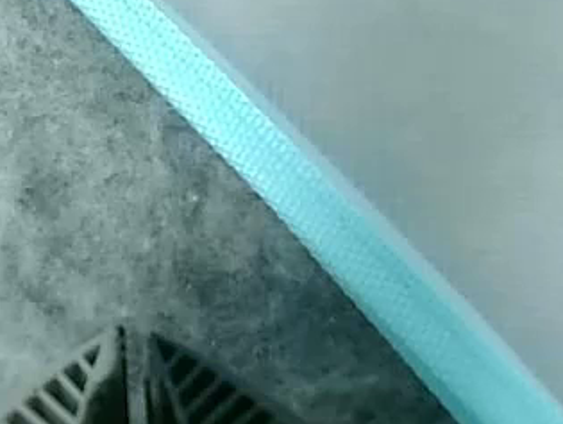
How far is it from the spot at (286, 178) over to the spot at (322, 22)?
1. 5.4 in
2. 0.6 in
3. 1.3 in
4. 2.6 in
3
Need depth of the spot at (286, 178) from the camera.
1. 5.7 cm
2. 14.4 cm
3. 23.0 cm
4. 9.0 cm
2
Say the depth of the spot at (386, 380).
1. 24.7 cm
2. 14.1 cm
2
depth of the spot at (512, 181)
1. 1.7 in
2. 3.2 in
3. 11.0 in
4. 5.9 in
4
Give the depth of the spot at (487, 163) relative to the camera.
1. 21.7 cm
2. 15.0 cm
2
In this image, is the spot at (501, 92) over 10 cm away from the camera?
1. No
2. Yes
2
